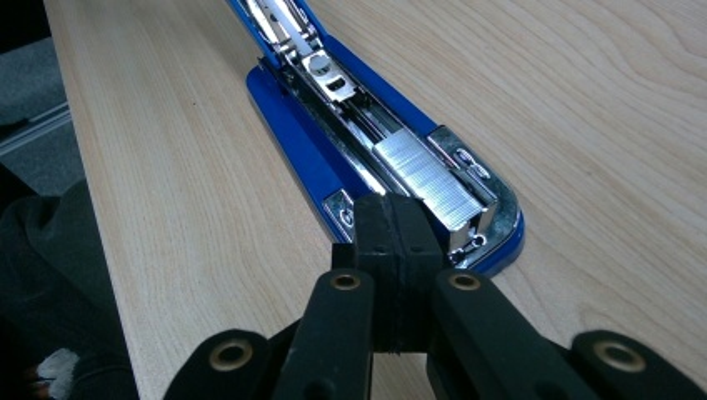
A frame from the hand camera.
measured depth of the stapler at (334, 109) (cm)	12.7
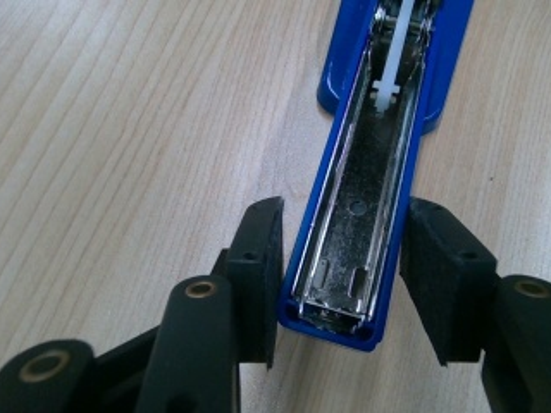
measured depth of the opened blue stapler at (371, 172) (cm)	9.0
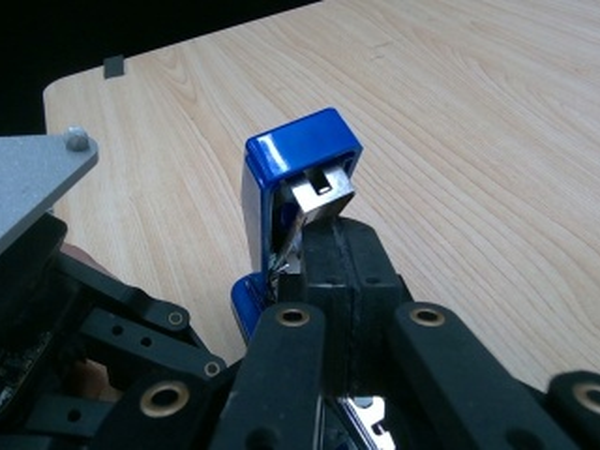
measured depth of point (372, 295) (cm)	7.9
